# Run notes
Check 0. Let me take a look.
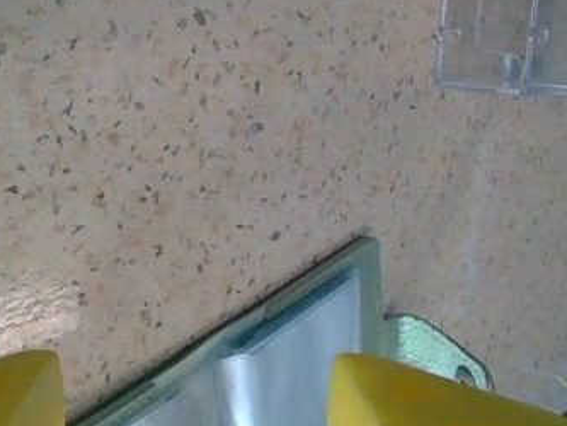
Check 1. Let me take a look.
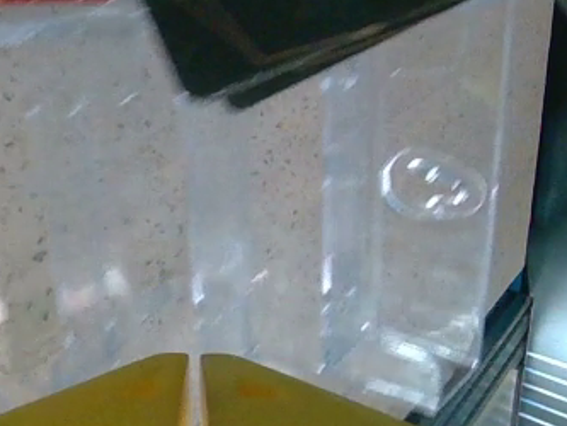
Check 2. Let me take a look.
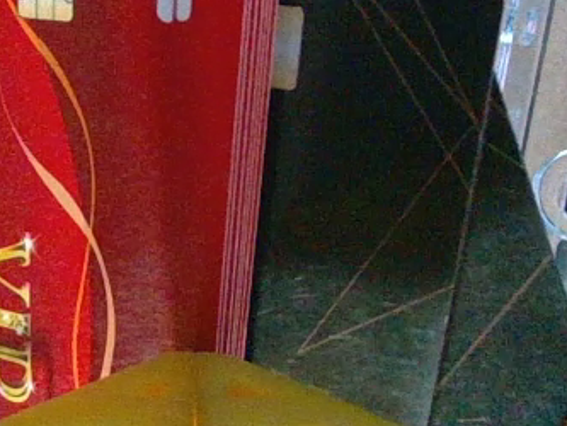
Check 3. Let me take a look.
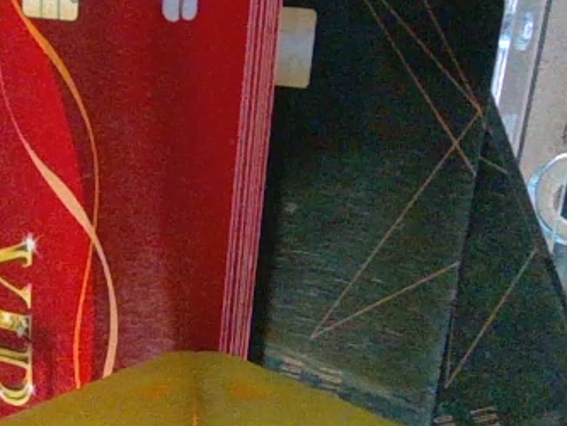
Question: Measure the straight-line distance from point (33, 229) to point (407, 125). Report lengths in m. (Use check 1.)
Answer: 0.237 meters

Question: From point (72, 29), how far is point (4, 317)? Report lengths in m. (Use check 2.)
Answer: 0.045 meters

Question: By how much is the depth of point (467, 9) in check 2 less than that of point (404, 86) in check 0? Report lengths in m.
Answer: 0.157 meters

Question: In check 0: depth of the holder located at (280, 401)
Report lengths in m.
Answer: 0.210 meters

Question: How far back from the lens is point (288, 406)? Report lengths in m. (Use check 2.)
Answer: 0.076 meters

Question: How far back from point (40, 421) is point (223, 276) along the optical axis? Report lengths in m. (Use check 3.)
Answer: 0.023 meters

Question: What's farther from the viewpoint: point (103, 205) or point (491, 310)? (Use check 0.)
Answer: Point (491, 310)

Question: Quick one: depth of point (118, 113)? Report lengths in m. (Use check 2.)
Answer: 0.086 meters

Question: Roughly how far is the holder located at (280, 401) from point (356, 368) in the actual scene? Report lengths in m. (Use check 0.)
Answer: 0.129 meters

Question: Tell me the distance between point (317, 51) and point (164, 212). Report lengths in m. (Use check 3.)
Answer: 0.030 meters

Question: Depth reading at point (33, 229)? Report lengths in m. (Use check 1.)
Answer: 0.175 meters

